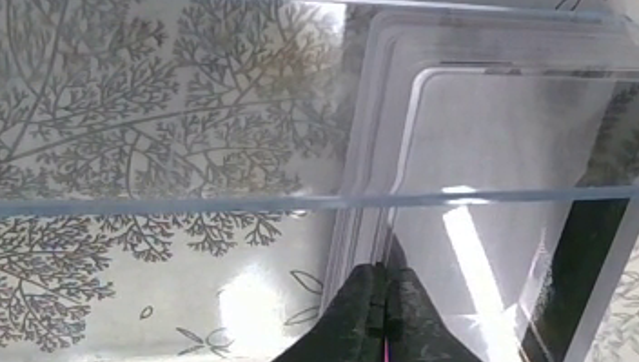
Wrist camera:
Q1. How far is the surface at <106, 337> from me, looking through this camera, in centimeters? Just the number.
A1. 18

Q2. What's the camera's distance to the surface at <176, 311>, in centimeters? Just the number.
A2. 18

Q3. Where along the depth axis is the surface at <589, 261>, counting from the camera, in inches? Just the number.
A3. 7

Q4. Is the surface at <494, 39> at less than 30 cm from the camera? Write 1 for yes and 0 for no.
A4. 1

